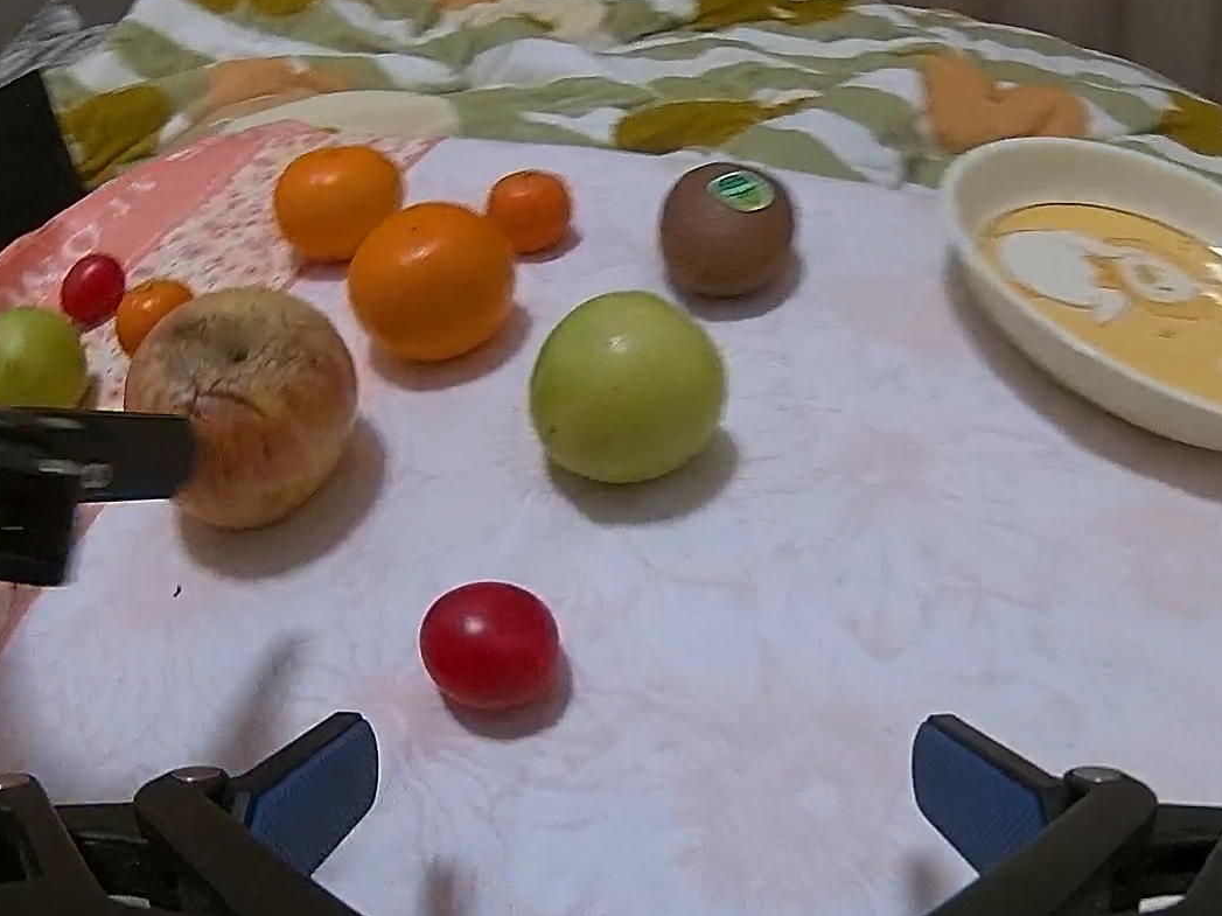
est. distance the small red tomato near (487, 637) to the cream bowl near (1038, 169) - 0.32 meters
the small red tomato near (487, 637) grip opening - 0.03 meters
